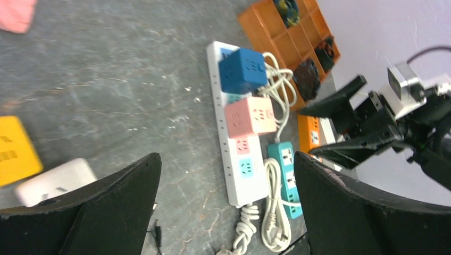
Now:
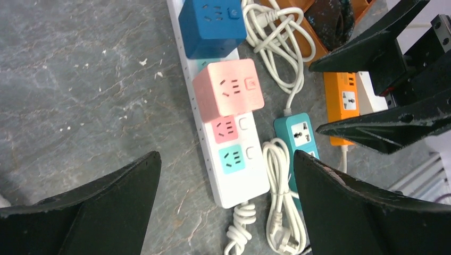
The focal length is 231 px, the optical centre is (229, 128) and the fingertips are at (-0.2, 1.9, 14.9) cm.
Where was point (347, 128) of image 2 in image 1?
[329, 150]
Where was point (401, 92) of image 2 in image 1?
[353, 132]
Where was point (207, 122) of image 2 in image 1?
[231, 138]
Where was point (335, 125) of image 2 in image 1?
[322, 148]
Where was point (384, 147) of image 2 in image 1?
[347, 164]
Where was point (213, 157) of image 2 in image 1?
[233, 165]
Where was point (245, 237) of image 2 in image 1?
[252, 230]
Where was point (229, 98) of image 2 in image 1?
[258, 121]
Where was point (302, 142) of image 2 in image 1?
[288, 163]
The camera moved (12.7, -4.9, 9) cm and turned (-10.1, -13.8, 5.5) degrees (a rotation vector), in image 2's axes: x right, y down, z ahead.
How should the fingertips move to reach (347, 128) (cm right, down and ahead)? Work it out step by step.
Same point in image 1: (329, 150)
Lens distortion: small
Corrected for the turn = (329, 150) rotated by (10.1, 13.8, -5.5) degrees = (405, 95)
Disparity in x = 405 - 347 = 58 px
Pixels from centre = 405 - 229 = 176 px
Depth = (focal length × move right - pixels from centre × move ahead) / disparity = (231 × 12.7 - 176 × 9) / 58 = (2933.7 - 1584) / 58 = 1349.7 / 58 = 23.3 cm
Right of the camera = (x - centre x) × depth / focal length = (347 - 229) × 23.3 / 231 = 11.9 cm
Down from the camera = (y - centre y) × depth / focal length = (128 - 128) × 23.3 / 231 = 0.0 cm
From the fingertips = (right, down, depth) - fingertips = (11.9, 0.0, 23.3) - (-0.2, 1.9, 14.9) = (12.1, -1.9, 8.4) cm
If I closed now, would that point be between the fingertips? no
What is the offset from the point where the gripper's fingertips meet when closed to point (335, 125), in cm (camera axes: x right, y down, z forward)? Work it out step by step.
Same point in image 1: (322, 148)
Lens distortion: small
Corrected for the turn = (322, 148) rotated by (10.1, 13.8, -5.5) degrees = (395, 94)
Disparity in x = 395 - 335 = 60 px
Pixels from centre = 395 - 229 = 166 px
Depth = (focal length × move right - pixels from centre × move ahead) / disparity = (231 × 12.7 - 166 × 9) / 60 = (2933.7 - 1494) / 60 = 1439.7 / 60 = 24.0 cm
Right of the camera = (x - centre x) × depth / focal length = (335 - 229) × 24.0 / 231 = 11.0 cm
Down from the camera = (y - centre y) × depth / focal length = (125 - 128) × 24.0 / 231 = -0.3 cm
From the fingertips = (right, down, depth) - fingertips = (11.0, -0.3, 24.0) - (-0.2, 1.9, 14.9) = (11.2, -2.2, 9.1) cm
If I closed now, would that point be between the fingertips? no
